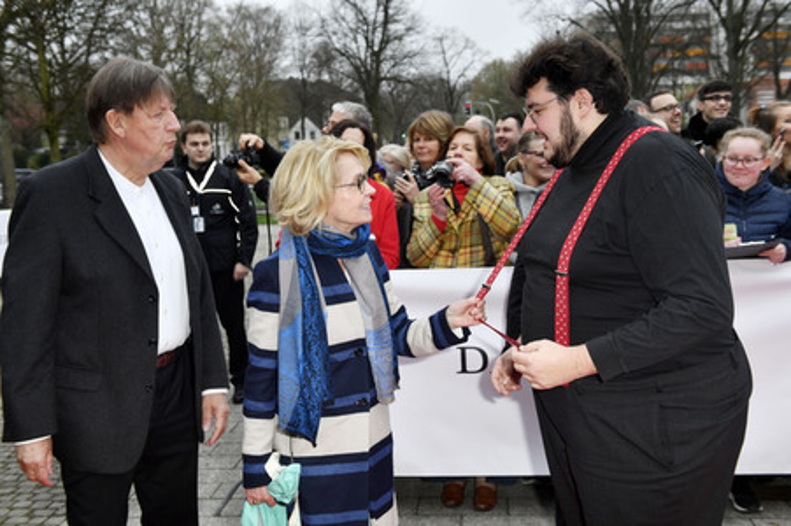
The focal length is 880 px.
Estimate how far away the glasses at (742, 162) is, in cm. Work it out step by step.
Endpoints: (723, 159), (761, 160)
True span ≈ 16.8 cm
Span in the image = √((761 − 723)² + (160 − 159)²) = 38 px
Distance = focal length × true span ÷ span in the image = 880 × 16.8 ÷ 38 = 389.1 cm
